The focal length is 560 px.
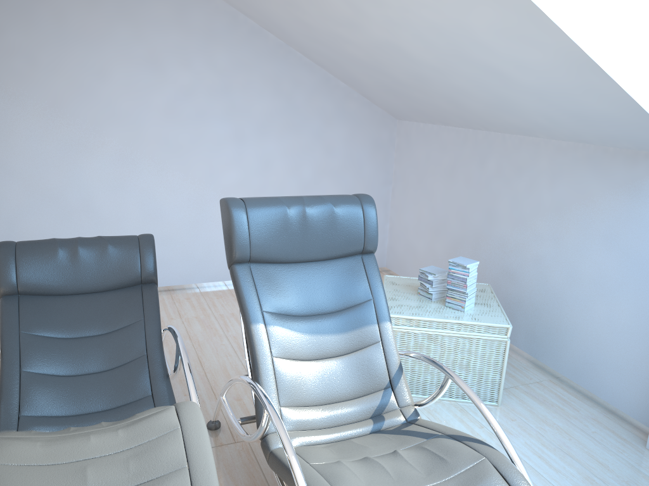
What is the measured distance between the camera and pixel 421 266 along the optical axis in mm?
5077

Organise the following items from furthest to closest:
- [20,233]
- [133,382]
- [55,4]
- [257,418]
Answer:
1. [20,233]
2. [55,4]
3. [133,382]
4. [257,418]

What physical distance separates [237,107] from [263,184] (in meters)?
0.70

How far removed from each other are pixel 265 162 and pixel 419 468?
11.3 ft

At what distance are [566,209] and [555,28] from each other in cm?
152

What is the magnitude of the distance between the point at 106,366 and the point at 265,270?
2.77ft

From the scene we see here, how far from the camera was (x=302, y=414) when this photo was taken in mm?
2305

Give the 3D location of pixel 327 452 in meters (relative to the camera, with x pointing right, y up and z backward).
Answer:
(0.01, -0.79, -2.13)

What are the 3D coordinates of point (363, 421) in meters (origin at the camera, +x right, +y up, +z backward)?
(0.17, -0.76, -2.39)

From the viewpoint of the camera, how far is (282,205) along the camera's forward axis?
2.54 m

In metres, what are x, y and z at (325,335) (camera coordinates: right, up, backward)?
(0.00, -0.41, -2.50)

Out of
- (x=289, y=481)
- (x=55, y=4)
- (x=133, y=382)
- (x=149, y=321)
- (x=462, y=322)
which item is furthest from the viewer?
(x=55, y=4)

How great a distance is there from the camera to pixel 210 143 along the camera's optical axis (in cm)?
468

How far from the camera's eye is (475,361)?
3.25 m

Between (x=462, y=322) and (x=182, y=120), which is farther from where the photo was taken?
(x=182, y=120)

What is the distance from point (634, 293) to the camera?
3.10 metres

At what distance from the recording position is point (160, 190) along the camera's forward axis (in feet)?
15.2

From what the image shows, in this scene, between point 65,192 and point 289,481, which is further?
point 65,192

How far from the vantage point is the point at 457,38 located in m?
2.83

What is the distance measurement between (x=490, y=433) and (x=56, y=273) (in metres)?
2.38

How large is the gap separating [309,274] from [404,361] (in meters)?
1.04

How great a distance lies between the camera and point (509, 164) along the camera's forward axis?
3946 mm

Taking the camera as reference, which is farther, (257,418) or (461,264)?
(461,264)
